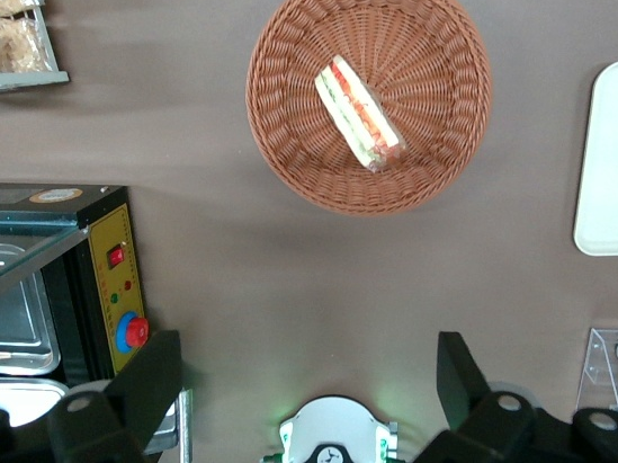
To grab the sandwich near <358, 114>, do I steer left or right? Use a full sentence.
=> To grasp the sandwich near <358, 114>, the jaws have to slide right.
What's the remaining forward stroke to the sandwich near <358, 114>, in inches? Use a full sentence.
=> The forward distance from the fingertips along the approach axis to the sandwich near <358, 114> is 13.7in.
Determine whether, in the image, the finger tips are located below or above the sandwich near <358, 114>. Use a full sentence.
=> The finger tips appear below the sandwich near <358, 114> in the image.
